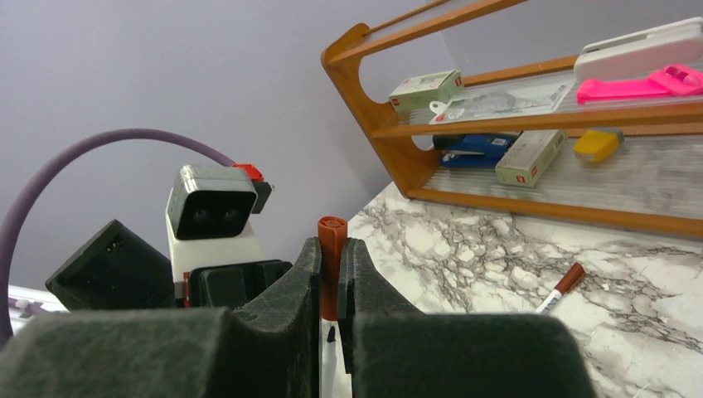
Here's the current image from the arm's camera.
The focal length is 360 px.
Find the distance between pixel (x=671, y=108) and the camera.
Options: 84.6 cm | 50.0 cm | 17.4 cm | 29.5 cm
29.5 cm

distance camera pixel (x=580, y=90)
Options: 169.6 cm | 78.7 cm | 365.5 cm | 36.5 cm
36.5 cm

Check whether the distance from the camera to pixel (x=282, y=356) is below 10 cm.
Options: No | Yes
Yes

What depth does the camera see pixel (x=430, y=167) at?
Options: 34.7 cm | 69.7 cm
69.7 cm

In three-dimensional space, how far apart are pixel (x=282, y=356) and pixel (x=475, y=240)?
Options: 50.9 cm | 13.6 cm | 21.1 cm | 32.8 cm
50.9 cm

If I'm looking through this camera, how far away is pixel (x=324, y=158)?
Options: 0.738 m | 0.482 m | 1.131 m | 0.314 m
0.738 m

